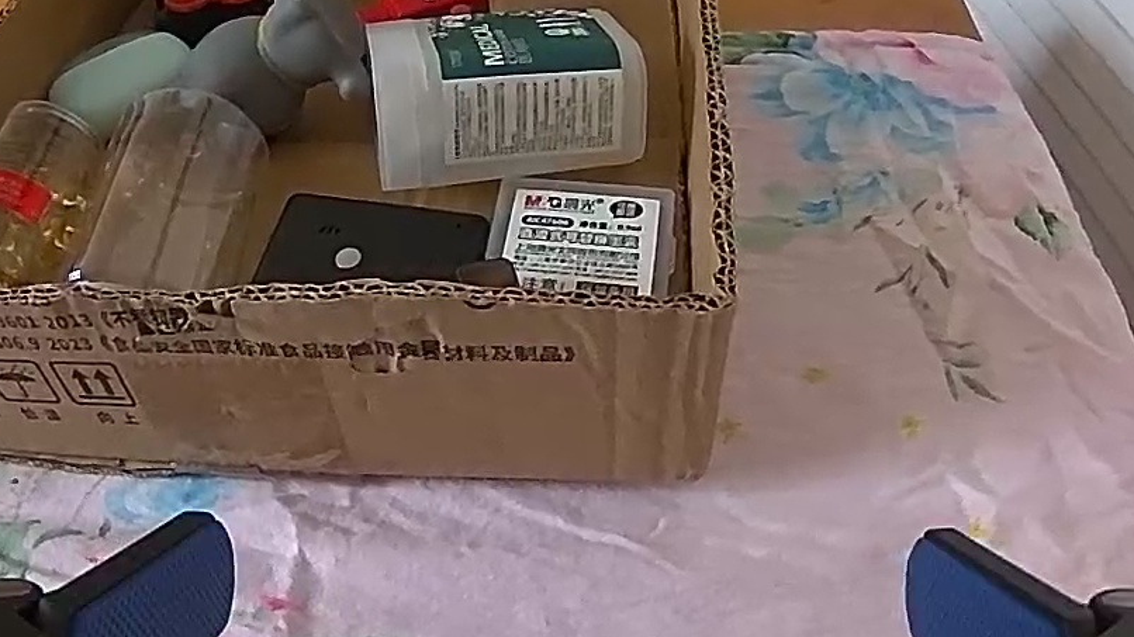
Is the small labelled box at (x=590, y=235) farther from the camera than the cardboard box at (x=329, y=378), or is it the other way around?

For the small labelled box at (x=590, y=235) versus the cardboard box at (x=329, y=378), the deeper object is the small labelled box.

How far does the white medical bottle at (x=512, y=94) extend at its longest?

Measured end to end, the white medical bottle at (x=512, y=94) is approximately 3 inches.

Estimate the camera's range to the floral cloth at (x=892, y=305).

The estimated depth of the floral cloth at (x=892, y=305) from the camera is 13 inches.

